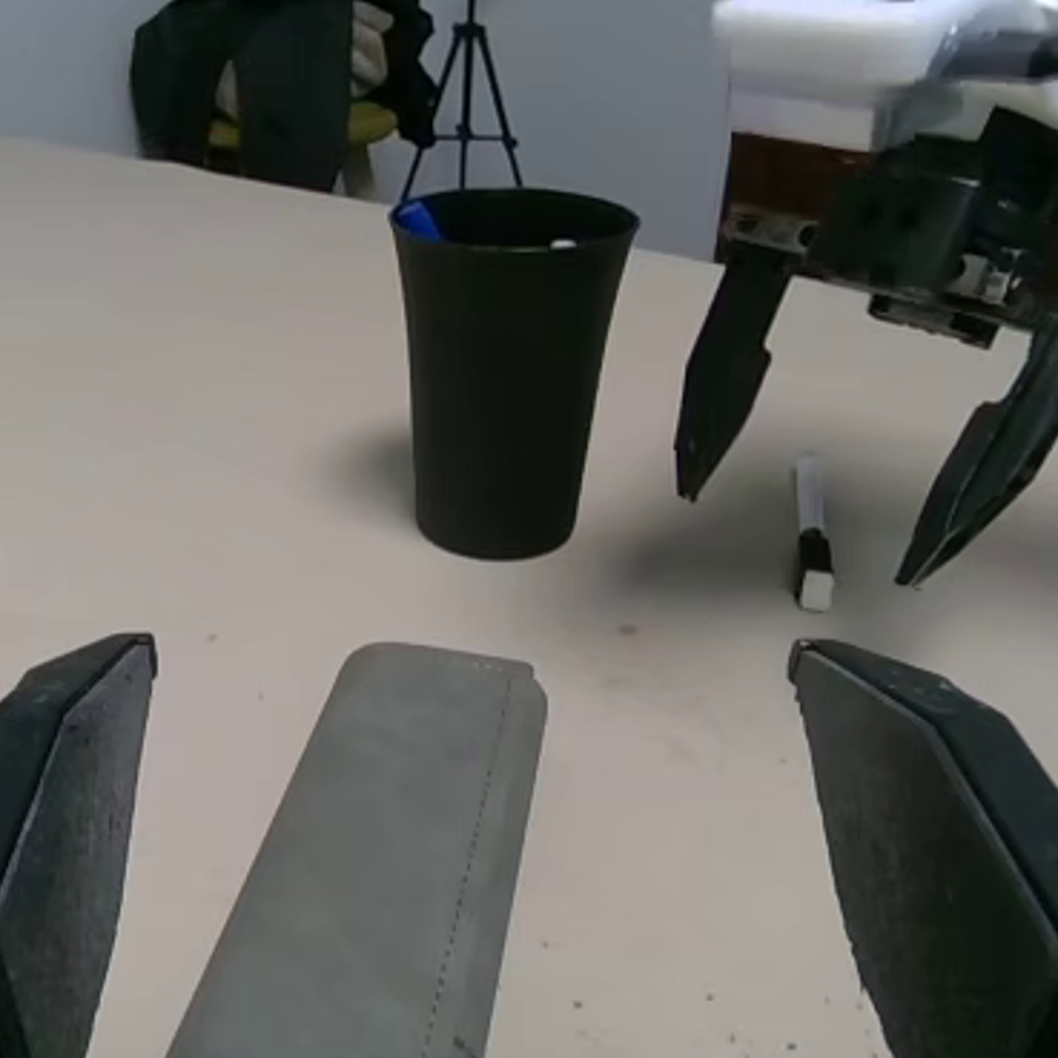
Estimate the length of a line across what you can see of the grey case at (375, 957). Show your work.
Real size ≈ 5.7 cm
Endpoints: (239, 895), (492, 1010)
Apparent size = √((492 − 239)² + (1010 − 895)²) = 278 px
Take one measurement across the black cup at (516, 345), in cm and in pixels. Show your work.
Real size ≈ 13.2 cm
Endpoints: (516, 190), (516, 557)
Apparent size = 557 − 190 = 367 px
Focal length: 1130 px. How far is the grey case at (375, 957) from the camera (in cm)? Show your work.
Distance = focal length × real size ÷ apparent size = 1130 × 5.7 ÷ 278 = 23.2 cm
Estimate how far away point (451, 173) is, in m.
2.426
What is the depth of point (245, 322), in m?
0.622
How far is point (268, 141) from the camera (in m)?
1.610
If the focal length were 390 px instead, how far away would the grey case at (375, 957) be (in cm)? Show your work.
Distance = focal length × real size ÷ apparent size = 390 × 5.7 ÷ 278 = 8.0 cm
